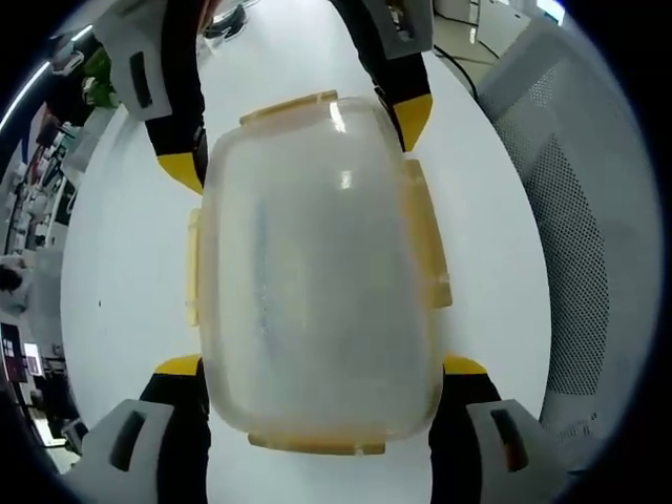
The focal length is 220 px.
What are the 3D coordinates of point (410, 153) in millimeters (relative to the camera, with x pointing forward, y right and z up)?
(167, 67, 86)

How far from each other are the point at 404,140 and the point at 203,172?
109 mm

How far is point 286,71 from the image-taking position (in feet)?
0.76

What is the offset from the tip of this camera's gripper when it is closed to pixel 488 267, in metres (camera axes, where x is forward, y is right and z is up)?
(0.012, 0.121, 0.042)

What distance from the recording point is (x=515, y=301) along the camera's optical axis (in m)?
0.12

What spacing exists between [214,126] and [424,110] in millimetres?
273

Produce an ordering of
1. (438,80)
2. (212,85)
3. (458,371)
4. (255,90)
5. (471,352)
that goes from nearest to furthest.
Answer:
(458,371), (471,352), (438,80), (255,90), (212,85)

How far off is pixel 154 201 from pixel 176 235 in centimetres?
9.5

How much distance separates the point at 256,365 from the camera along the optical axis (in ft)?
0.35

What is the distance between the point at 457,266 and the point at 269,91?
292mm

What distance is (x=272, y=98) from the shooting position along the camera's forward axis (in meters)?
0.22

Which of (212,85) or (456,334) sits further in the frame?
(212,85)

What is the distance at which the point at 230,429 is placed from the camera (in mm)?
148

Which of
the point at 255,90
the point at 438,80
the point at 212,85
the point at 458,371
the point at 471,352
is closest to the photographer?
the point at 458,371

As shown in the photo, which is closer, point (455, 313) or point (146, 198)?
point (455, 313)

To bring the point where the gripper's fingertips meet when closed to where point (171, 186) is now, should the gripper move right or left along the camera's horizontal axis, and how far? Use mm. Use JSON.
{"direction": "left", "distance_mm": 206}

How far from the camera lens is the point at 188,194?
213 mm

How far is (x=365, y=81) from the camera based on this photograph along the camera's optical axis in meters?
0.20

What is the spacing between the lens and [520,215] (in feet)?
0.45

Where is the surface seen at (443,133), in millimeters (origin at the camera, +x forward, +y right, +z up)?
(164, 104, 112)

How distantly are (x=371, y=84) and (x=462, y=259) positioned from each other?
209 millimetres

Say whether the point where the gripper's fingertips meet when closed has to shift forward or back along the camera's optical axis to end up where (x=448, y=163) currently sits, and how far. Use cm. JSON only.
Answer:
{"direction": "forward", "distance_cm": 3.3}

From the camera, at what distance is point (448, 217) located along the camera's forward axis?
0.15 m

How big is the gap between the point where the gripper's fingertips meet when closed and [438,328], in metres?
0.08

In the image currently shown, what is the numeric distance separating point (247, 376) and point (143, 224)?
0.28 m

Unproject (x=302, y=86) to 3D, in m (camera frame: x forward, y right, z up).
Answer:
(0.214, -0.034, 0.207)

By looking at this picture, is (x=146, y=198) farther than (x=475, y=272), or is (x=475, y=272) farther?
(x=146, y=198)
